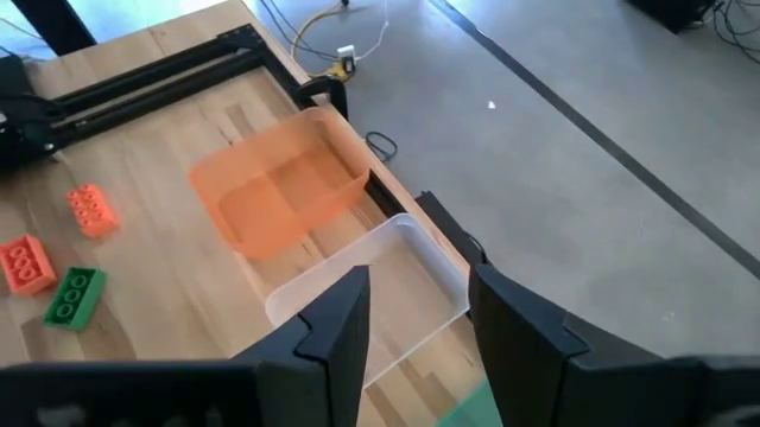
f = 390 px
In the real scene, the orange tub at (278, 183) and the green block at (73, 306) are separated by 0.26 m, point to point.
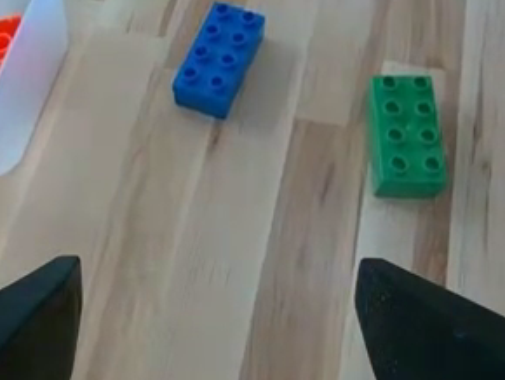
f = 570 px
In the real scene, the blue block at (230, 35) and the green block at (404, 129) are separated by 0.11 m, point to point.
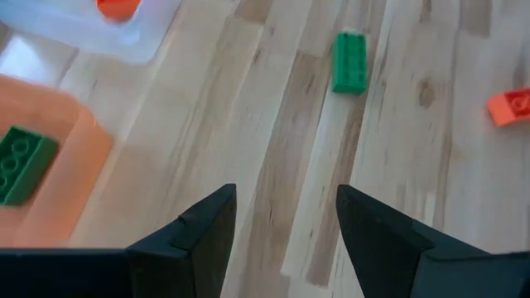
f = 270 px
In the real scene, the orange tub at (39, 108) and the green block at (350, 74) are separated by 0.31 m, point to point.
